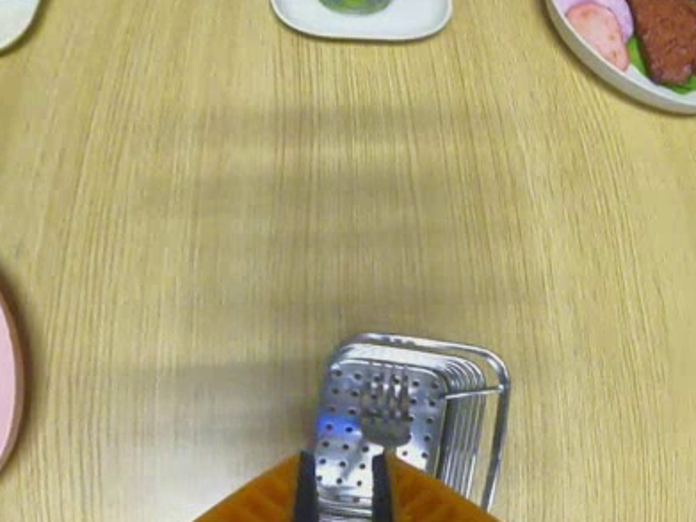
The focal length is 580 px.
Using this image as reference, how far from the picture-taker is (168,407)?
1.002 feet

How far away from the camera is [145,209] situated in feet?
1.134

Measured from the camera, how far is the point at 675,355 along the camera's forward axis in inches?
12.75

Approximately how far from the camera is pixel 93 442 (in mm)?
294

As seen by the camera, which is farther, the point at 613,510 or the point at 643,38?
the point at 643,38

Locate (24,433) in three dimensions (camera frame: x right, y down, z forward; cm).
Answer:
(-18.9, 11.9, 29.2)

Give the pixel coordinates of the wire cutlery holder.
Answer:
[463, 408]

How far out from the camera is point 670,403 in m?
0.313

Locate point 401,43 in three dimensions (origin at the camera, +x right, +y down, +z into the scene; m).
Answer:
(0.039, -0.182, 0.399)

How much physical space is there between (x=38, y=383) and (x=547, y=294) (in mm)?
309

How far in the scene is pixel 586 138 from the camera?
14.85 inches

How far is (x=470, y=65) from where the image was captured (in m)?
0.395

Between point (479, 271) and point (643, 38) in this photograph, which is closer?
point (479, 271)

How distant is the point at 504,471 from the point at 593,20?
376mm

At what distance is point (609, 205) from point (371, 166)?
0.530 feet

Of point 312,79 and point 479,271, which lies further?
point 312,79

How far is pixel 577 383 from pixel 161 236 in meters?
0.267

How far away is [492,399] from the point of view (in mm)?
311
